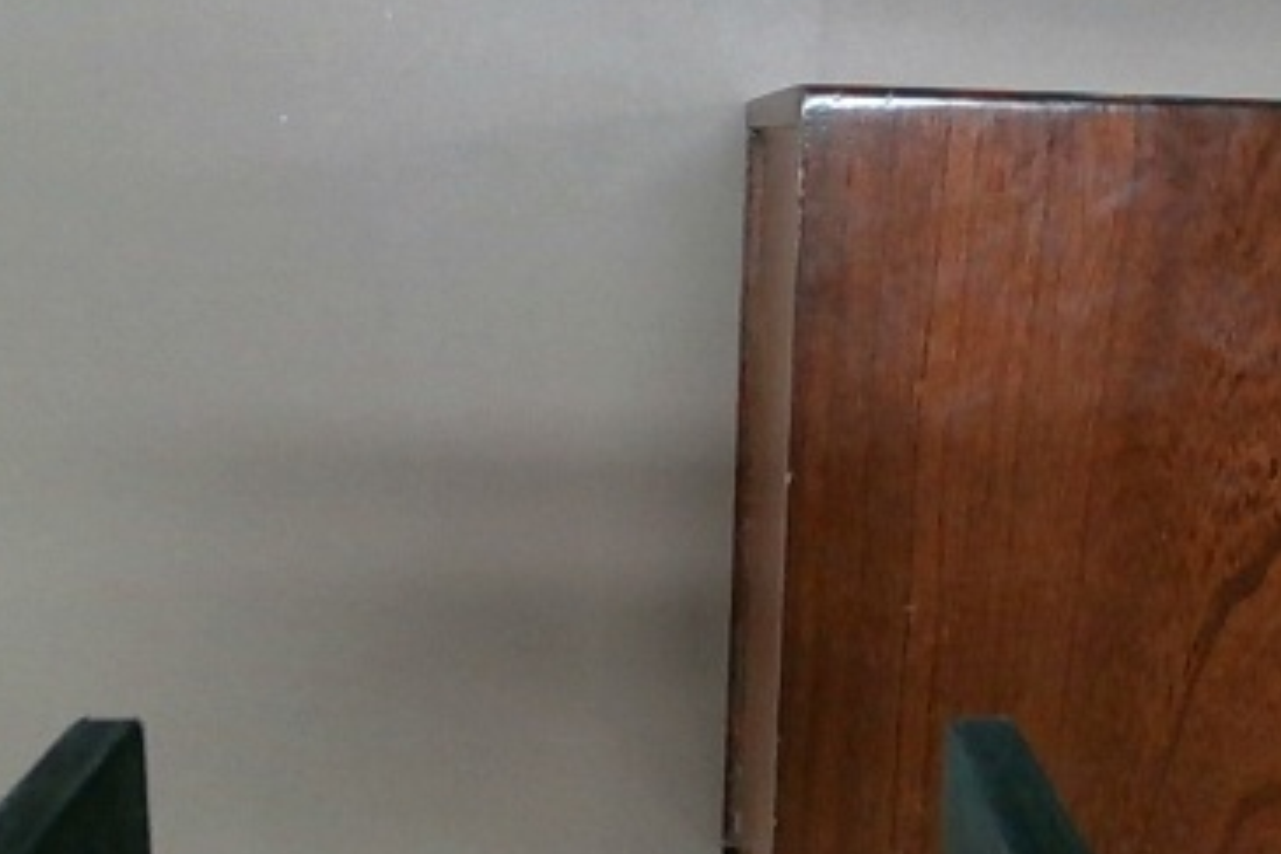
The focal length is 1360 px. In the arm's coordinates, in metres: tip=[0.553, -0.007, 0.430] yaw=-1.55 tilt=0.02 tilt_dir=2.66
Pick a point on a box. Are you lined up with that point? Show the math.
Box: at (1219, 554)
Where the gripper would land: (621, 289)
Offset right in the image ~ 0.178 m
Offset up in the image ~ -0.055 m
Image right, in the arm's axes = (cos(yaw), sin(yaw)) = (cos(-1.55), sin(-1.55)) = (0.021, -1.000)
Image up, in the arm's axes = (-sin(yaw), cos(yaw)) = (1.000, 0.021)
Move = offset right * image right + offset up * image up = 0.178 * (0.021, -1.000) + (-0.055) * (1.000, 0.021) = (-0.051, -0.179) m
Goal = tip + move = (0.553, -0.007) + (-0.051, -0.179) = (0.502, -0.186) m
Length of the move = sqrt((-0.051)**2 + (-0.179)**2) = 0.186 m
Lined up (within 0.02 m)? 0.186 >= 0.02, so no
